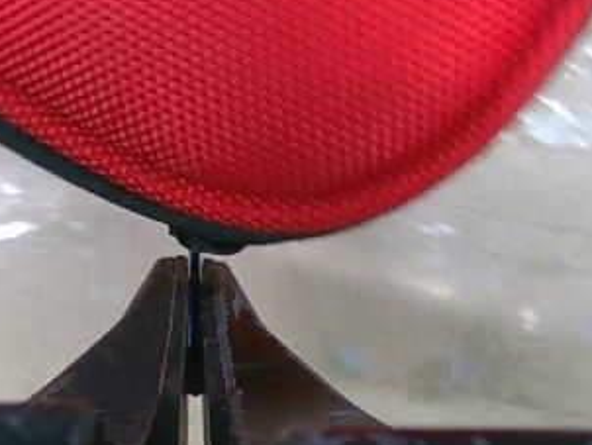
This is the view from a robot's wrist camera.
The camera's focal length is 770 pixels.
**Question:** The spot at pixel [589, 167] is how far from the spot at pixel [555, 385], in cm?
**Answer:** It's about 5.9 cm.

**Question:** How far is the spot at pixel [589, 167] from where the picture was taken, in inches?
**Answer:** Estimated at 8.1 in.

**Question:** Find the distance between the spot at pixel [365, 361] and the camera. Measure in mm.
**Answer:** Depth: 213 mm.

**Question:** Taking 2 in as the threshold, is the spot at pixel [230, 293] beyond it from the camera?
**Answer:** yes

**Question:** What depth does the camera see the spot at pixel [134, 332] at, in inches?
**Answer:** Somewhere near 4.0 in.

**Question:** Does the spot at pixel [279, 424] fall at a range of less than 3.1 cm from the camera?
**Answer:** no

